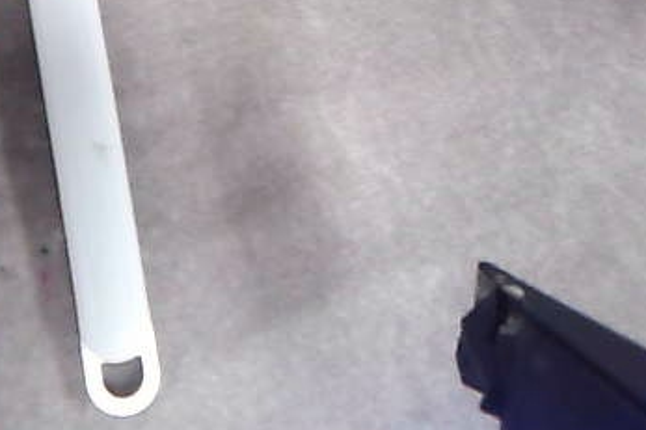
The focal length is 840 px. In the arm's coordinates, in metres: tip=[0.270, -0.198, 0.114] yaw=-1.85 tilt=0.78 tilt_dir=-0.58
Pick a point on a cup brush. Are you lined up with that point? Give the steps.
Cup brush: at (73, 105)
Where the gripper would land, going straight down: (118, 363)
Error right in the picture ~ -0.017 m
Error up in the picture ~ 0.068 m
Picture right, in the arm's axes = (cos(yaw), sin(yaw)) = (cos(-1.85), sin(-1.85)) = (-0.276, -0.961)
Picture up, in the arm's axes = (-sin(yaw), cos(yaw)) = (0.961, -0.276)
Move = error right * picture right + error up * picture up = -0.017 * (-0.276, -0.961) + 0.068 * (0.961, -0.276) = (0.070, -0.002) m
New position = tip + move = (0.270, -0.198) + (0.070, -0.002) = (0.340, -0.200) m
Distance to move = sqrt(0.070**2 + (-0.002)**2) = 0.070 m
Lined up (within 0.02 m)? 0.070 >= 0.02, so no
